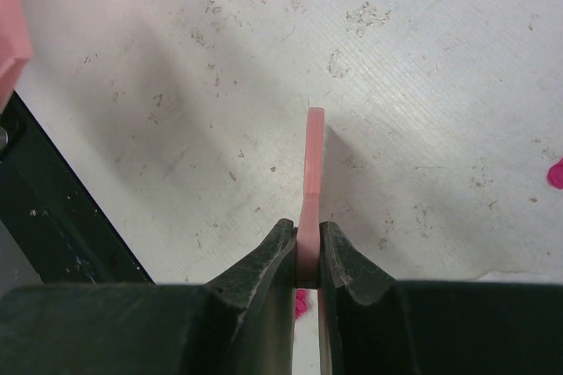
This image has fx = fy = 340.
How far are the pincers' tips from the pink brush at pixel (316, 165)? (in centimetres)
4.9cm
